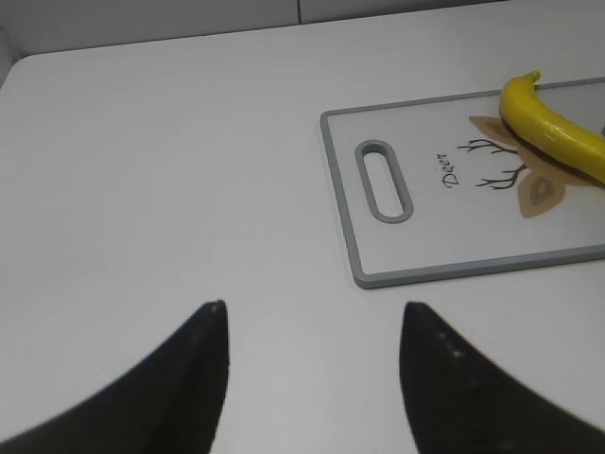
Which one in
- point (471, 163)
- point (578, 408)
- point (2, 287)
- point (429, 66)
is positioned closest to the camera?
point (578, 408)

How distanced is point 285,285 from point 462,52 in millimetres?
393

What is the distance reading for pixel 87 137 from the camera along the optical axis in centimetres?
52.1

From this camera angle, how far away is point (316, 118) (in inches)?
20.54

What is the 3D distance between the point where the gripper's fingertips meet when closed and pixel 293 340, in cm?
24.5

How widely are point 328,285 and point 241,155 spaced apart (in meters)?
0.182

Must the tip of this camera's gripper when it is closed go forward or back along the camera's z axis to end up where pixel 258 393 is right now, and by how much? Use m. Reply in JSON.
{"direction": "forward", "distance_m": 0.212}

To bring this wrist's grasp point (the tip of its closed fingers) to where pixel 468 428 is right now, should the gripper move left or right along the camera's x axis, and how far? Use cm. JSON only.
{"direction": "right", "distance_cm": 2.4}

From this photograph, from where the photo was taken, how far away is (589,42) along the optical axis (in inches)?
23.05

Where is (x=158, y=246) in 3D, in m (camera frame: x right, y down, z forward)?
(-0.132, 0.030, 0.419)

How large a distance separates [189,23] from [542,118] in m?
0.459

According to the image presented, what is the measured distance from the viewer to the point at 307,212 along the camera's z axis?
0.436 metres

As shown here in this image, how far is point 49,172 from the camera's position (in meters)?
0.488

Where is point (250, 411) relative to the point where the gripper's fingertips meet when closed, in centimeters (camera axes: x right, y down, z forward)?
(-4.1, 10.6, 20.5)

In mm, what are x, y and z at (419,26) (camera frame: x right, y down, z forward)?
(154, -253, 632)

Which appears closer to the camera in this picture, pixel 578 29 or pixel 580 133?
pixel 580 133

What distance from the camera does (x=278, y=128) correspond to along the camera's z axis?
1.688 feet

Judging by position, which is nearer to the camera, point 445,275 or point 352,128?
point 445,275

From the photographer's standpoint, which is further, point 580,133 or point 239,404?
point 580,133

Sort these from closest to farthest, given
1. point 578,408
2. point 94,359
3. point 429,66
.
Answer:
point 578,408 → point 94,359 → point 429,66

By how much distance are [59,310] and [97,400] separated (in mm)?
356

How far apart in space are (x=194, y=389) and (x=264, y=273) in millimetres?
306

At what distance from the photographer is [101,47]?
0.640m

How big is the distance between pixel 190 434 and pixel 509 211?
0.387m

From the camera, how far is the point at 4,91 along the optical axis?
586 millimetres

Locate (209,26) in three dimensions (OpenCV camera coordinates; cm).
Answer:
(-13.2, -25.6, 64.2)

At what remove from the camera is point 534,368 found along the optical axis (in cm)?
33.5
